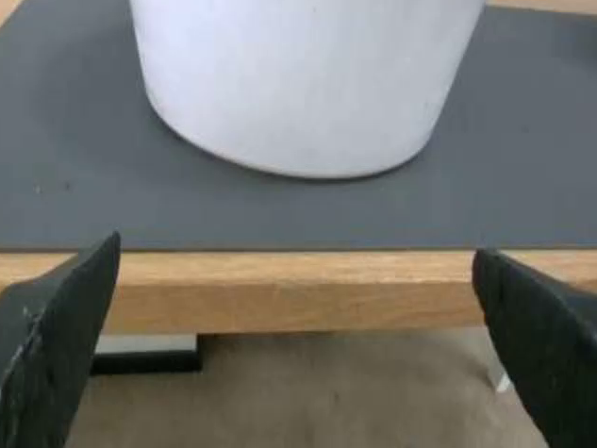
For the point at <352, 176> and the point at <275, 283>, how much farther from the camera is the first (metres)?

0.064 m.

distance from camera to the point at <399, 63> (metres)?

Its depth is about 0.239 m.

Please tell me the depth of the point at <58, 252> as seen from the camera. (Unit: metres)

It's about 0.191 m away.

Assess if the point at <47, 235> is at a larger distance from the camera than the point at <7, 58>.

no

Find the real distance, not the image one, between the point at <275, 283> and the point at <352, 176>. (Unit: metres)

They're about 0.085 m apart.

Give me the depth of the point at <402, 104>. (Unit: metres)

Its depth is about 0.253 m.

